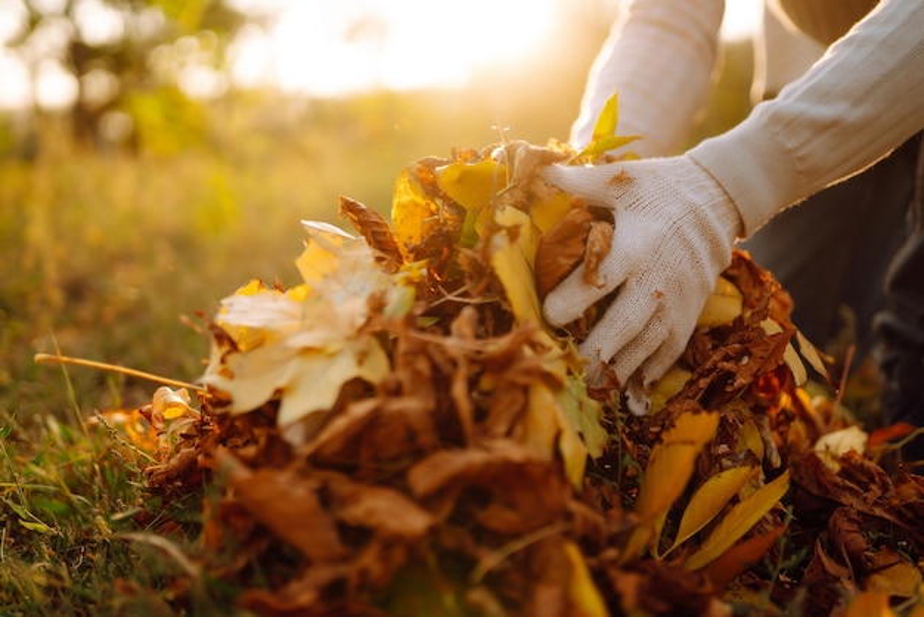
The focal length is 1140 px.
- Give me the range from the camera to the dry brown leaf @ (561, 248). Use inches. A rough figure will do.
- Maybe 27 in.
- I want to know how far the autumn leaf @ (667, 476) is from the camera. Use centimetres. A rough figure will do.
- The camera is 62 cm from the autumn leaf @ (667, 476).
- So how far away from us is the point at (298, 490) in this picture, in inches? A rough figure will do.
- It's roughly 22 in from the lens.
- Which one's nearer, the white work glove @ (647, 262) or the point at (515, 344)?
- The point at (515, 344) is closer.
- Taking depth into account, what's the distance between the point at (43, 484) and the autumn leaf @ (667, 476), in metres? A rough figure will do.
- Approximately 0.48 m.
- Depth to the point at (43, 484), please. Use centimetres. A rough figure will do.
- About 84 cm from the camera.
